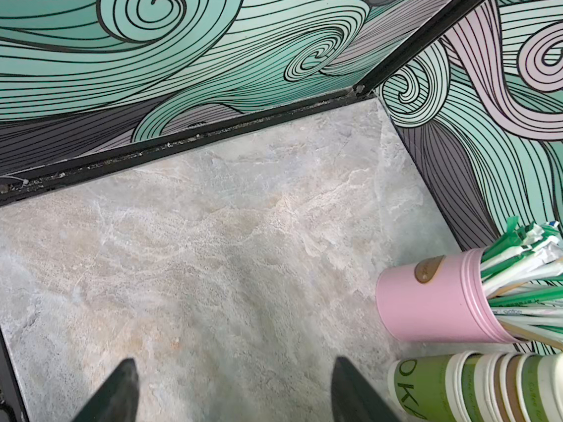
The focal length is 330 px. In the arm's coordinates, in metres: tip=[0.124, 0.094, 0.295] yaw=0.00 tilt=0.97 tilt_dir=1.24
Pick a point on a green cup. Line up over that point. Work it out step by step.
Green cup: at (531, 368)
Spot straight below the gripper: (111, 348)
Offset right in the picture ≈ 0.376 m
Offset up in the picture ≈ -0.018 m
Picture right, in the arm's axes = (cos(yaw), sin(yaw)) = (cos(0.00), sin(0.00)) = (1.000, 0.000)
Picture up, in the arm's axes = (-sin(yaw), cos(yaw)) = (0.000, 1.000)
Move = offset right × picture right + offset up × picture up = 0.376 × (1.000, 0.000) + (-0.018) × (0.000, 1.000) = (0.376, -0.018) m
Goal = tip + move = (0.124, 0.094) + (0.376, -0.018) = (0.500, 0.076) m
Distance to move = √(0.376² + (-0.018)²) = 0.376 m
Lined up to begin with (within 0.02 m)? 0.376 ≥ 0.02, so no
